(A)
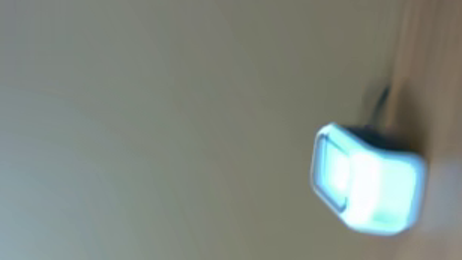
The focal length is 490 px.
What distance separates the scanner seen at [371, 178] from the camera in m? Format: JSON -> {"value_m": 0.497}
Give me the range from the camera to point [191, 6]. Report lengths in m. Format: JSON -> {"value_m": 0.579}
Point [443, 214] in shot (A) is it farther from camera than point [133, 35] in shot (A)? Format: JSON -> {"value": false}
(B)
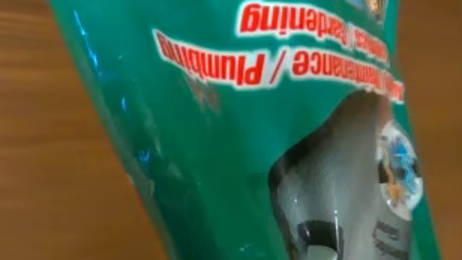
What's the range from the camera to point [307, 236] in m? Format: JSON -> {"value_m": 0.096}
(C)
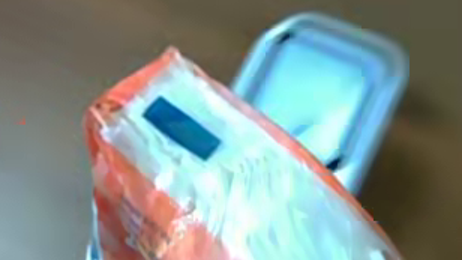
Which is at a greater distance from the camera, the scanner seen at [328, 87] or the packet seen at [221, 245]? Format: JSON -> {"value": "scanner"}
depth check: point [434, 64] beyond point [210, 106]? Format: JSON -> {"value": true}
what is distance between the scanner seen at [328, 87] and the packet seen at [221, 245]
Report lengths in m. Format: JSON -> {"value_m": 0.237}
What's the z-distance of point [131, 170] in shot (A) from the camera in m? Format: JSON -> {"value_m": 0.673}
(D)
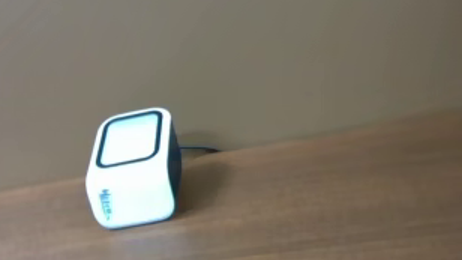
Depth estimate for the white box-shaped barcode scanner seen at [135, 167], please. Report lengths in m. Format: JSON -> {"value_m": 0.514}
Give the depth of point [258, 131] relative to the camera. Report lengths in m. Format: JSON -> {"value_m": 0.641}
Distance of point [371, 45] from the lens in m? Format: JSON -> {"value_m": 0.584}
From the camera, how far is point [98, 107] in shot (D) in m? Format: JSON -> {"value_m": 0.649}
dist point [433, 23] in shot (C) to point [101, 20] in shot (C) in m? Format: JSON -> {"value_m": 0.275}
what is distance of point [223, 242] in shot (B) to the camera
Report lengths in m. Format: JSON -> {"value_m": 0.067}
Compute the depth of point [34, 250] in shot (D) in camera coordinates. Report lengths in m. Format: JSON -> {"value_m": 0.532}
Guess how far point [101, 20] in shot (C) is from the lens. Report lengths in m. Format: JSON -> {"value_m": 0.438}
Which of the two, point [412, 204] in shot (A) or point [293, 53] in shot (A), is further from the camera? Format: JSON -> {"value": "point [293, 53] in shot (A)"}
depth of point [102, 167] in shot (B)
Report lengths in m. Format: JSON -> {"value_m": 0.203}
